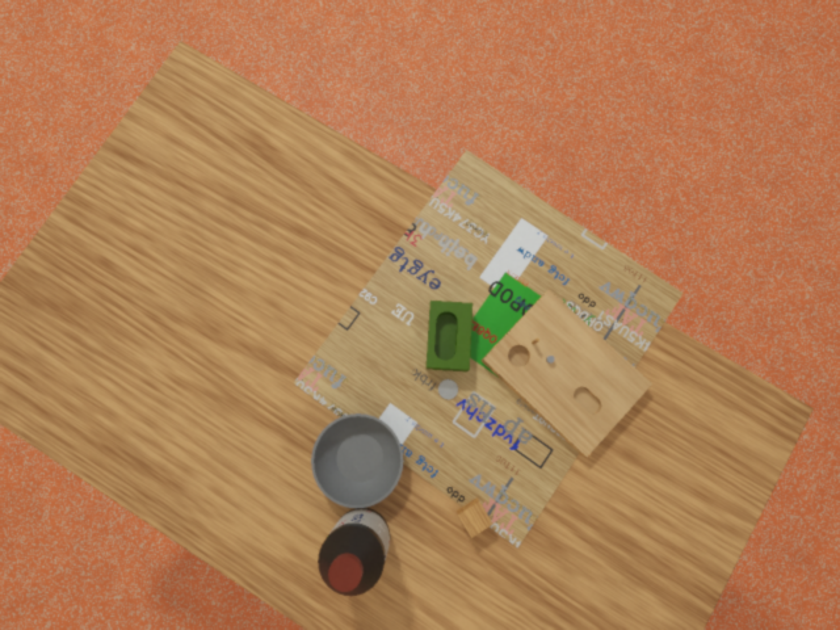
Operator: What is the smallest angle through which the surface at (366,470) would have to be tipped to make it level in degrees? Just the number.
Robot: 0
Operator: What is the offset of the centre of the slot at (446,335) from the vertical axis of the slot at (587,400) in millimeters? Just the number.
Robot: 182
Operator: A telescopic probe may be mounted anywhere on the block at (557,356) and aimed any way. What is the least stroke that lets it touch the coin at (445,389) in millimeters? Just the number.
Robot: 42
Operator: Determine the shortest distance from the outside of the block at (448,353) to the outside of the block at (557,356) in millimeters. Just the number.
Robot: 16
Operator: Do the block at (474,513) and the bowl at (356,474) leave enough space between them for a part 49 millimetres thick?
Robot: Yes
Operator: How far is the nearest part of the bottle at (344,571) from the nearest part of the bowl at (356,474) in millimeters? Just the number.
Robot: 5
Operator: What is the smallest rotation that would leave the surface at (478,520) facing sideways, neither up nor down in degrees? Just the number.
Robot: 90
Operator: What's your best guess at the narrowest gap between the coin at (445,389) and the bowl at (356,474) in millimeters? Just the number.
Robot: 74
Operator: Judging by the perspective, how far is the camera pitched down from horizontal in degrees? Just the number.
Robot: 81
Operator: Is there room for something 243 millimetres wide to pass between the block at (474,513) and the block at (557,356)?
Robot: No
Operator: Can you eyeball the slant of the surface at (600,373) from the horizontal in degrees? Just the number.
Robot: 0
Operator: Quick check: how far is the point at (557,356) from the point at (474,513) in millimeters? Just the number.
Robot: 206
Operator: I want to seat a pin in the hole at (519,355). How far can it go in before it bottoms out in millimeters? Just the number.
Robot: 14
